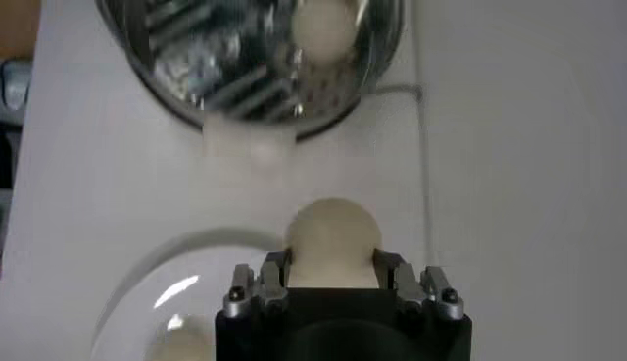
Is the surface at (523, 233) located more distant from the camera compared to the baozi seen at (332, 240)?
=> yes
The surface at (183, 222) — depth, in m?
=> roughly 0.465 m
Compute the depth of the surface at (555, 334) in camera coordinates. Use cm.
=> roughly 58.5 cm
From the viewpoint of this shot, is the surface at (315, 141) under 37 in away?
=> yes
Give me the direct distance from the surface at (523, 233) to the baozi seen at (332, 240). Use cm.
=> roughly 53.8 cm
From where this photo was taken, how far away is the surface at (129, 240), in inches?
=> roughly 17.5 in
